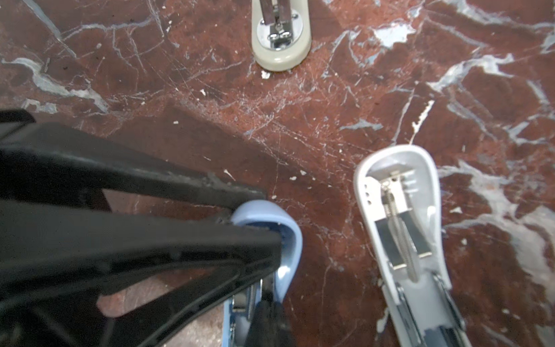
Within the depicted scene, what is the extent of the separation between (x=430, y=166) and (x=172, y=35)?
17.9cm

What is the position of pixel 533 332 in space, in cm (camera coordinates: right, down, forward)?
(10.8, 6.3, 9.9)

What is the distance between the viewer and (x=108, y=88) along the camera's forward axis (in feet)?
0.534

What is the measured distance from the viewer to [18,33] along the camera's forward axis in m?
0.192

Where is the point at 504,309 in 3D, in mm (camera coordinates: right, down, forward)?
(99, 56, 103)

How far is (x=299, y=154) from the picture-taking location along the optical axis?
13.2 centimetres

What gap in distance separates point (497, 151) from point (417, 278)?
76 mm

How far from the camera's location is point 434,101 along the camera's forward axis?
0.129 metres

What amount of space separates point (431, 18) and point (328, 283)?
0.152m

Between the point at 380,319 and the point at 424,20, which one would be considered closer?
the point at 380,319

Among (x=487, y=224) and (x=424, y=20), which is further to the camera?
(x=424, y=20)

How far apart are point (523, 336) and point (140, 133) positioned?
0.221 metres

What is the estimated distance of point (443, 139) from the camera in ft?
0.404

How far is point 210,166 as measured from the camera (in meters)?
0.137

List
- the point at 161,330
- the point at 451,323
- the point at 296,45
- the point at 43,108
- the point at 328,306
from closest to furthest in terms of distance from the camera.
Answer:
the point at 161,330 → the point at 451,323 → the point at 328,306 → the point at 296,45 → the point at 43,108

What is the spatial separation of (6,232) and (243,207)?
0.182 ft

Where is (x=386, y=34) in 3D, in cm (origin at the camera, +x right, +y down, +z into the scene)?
(6.4, -7.7, 14.2)

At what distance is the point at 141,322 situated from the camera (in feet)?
0.228

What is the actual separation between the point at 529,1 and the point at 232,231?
0.637 ft

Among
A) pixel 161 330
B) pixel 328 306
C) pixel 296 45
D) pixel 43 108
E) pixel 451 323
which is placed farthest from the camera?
pixel 43 108

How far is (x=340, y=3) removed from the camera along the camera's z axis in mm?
152

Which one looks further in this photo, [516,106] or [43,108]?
[43,108]

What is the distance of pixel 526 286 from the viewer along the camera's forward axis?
4.09 inches
